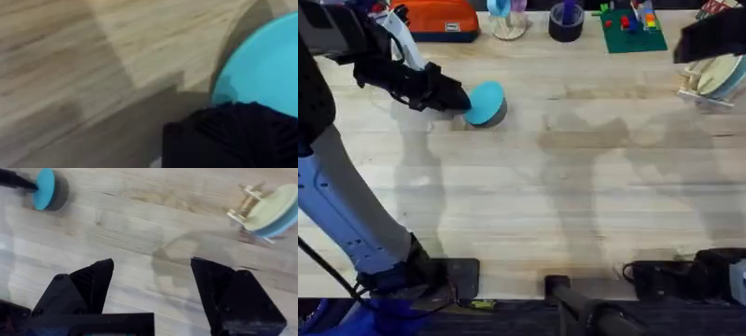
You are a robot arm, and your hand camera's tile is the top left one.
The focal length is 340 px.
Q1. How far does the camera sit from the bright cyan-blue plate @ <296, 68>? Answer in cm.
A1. 19.8

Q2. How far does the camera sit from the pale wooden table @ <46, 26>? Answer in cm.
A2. 11.3

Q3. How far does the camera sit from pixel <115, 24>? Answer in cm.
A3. 13.3

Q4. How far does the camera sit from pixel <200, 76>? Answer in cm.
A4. 18.5

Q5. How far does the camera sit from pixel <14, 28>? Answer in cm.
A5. 10.6

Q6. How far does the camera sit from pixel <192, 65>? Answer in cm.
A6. 17.7

